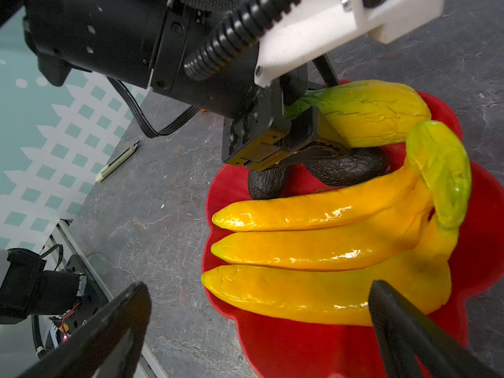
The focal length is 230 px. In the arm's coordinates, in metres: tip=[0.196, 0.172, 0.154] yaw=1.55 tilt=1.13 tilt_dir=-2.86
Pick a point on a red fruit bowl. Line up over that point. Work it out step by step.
Red fruit bowl: at (491, 241)
Where the gripper would land: (331, 310)
Error right in the picture: about 0.102 m
Error up in the picture: about 0.031 m
Picture right, in the arm's axes = (cos(yaw), sin(yaw)) = (cos(1.55), sin(1.55)) = (0.021, 1.000)
Picture up, in the arm's axes = (-sin(yaw), cos(yaw)) = (-1.000, 0.021)
Move = error right * picture right + error up * picture up = 0.102 * (0.021, 1.000) + 0.031 * (-1.000, 0.021) = (-0.029, 0.103) m
Target = tip + move = (0.196, 0.172) + (-0.029, 0.103) = (0.167, 0.275) m
Distance to move = sqrt((-0.029)^2 + 0.103^2) = 0.107 m
Lined up to begin with (within 0.02 m)? 0.107 >= 0.02, so no
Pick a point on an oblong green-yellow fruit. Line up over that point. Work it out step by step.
Oblong green-yellow fruit: at (373, 112)
Where the gripper would land: (331, 310)
Error right in the picture: about 0.065 m
Error up in the picture: about 0.117 m
Picture right, in the arm's axes = (cos(yaw), sin(yaw)) = (cos(1.55), sin(1.55)) = (0.021, 1.000)
Picture up, in the arm's axes = (-sin(yaw), cos(yaw)) = (-1.000, 0.021)
Move = error right * picture right + error up * picture up = 0.065 * (0.021, 1.000) + 0.117 * (-1.000, 0.021) = (-0.116, 0.067) m
Target = tip + move = (0.196, 0.172) + (-0.116, 0.067) = (0.080, 0.239) m
Distance to move = sqrt((-0.116)^2 + 0.067^2) = 0.134 m
Lined up to begin with (within 0.02 m)? 0.134 >= 0.02, so no
